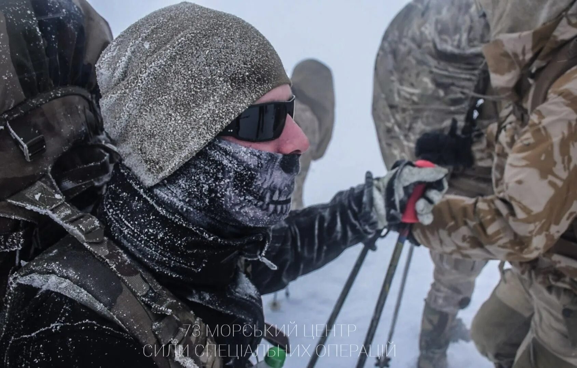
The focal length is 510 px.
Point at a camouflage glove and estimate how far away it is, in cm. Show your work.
Position in the image: (402, 189)
Edges: (372, 210), (448, 172)
Size in the image = √((448 - 372)² + (210 - 172)²) = 85 px
Actual size ≈ 17.8 cm
Depth = focal length × actual size / size in the image = 510 × 17.8 / 85 = 106.8 cm
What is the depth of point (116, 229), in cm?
76.7
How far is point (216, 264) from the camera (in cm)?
80.6
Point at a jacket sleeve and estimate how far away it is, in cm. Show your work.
Position in the image: (316, 236)
Edges: (252, 281), (371, 197)
Size in the image = √((371 - 252)² + (281 - 197)²) = 146 px
Actual size ≈ 30.7 cm
Depth = focal length × actual size / size in the image = 510 × 30.7 / 146 = 107.2 cm
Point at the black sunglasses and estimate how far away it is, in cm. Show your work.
Position in the image: (261, 122)
Edges: (218, 135), (293, 108)
Size in the image = √((293 - 218)² + (135 - 108)²) = 80 px
Actual size ≈ 12.3 cm
Depth = focal length × actual size / size in the image = 510 × 12.3 / 80 = 78.4 cm
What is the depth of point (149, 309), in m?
0.702
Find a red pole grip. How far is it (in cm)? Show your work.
Position in the image: (415, 196)
Edges: (407, 223), (425, 159)
Size in the image = √((425 - 407)² + (223 - 159)²) = 66 px
Actual size ≈ 14.2 cm
Depth = focal length × actual size / size in the image = 510 × 14.2 / 66 = 109.7 cm
